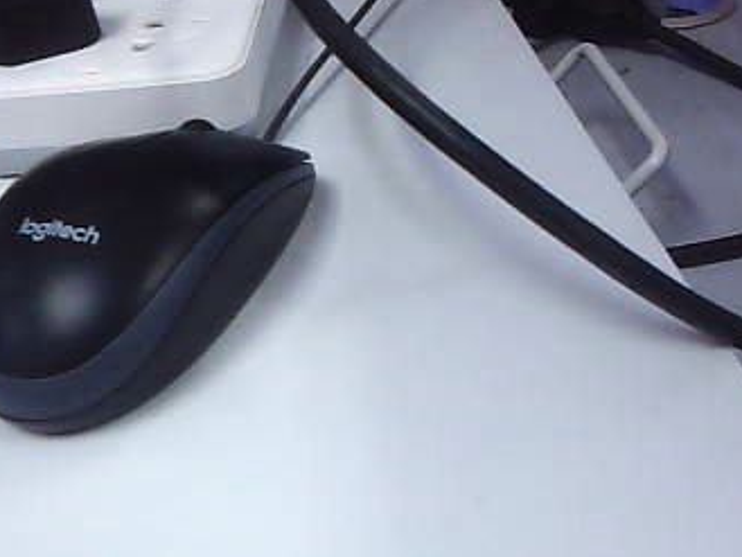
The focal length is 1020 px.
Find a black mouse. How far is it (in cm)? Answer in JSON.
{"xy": [131, 280], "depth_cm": 21.1}
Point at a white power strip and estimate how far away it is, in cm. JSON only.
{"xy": [118, 46], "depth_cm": 30.4}
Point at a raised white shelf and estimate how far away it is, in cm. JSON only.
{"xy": [436, 519], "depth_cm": 19.0}
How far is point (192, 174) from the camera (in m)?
0.229
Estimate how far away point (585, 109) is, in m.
0.381
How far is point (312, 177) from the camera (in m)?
0.262
